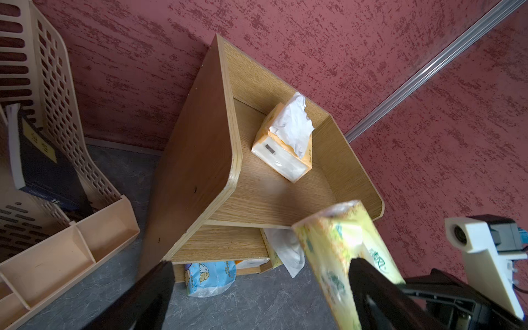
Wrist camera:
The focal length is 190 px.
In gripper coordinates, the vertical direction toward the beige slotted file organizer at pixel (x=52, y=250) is down.
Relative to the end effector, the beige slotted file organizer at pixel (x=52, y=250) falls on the left.
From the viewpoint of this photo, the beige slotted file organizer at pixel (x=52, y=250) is 304mm away.
